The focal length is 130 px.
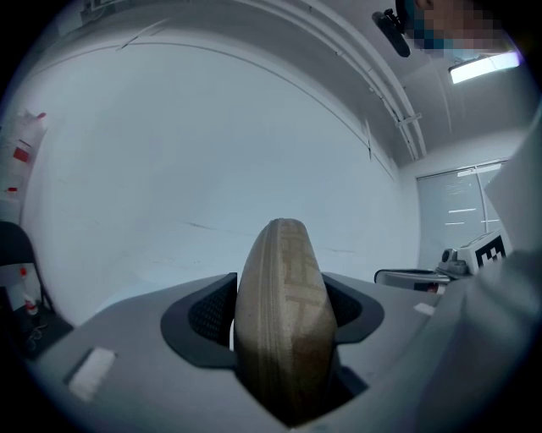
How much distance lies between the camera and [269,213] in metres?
0.543

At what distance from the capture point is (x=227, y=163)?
47.6cm

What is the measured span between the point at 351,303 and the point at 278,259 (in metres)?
0.056

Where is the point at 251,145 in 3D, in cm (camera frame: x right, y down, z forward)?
(-9.5, -30.7, 52.4)

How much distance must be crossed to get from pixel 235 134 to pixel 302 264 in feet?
1.934

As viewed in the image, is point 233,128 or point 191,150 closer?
point 191,150

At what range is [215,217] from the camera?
0.447m

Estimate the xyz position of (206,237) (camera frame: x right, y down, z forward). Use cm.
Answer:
(-23.9, 8.1, 42.8)

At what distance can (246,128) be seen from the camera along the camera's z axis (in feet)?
1.701

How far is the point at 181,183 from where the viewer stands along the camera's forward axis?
0.399 metres

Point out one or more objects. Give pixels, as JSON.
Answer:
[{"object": "case", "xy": [284, 329]}]

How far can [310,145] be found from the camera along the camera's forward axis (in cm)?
68.1

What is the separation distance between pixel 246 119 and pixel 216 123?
14.3 cm

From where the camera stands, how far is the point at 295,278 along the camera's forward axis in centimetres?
7.7

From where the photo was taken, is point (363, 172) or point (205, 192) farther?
point (363, 172)

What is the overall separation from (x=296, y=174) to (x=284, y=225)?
55.6 centimetres

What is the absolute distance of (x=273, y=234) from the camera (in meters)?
0.108

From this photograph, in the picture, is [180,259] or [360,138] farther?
[360,138]
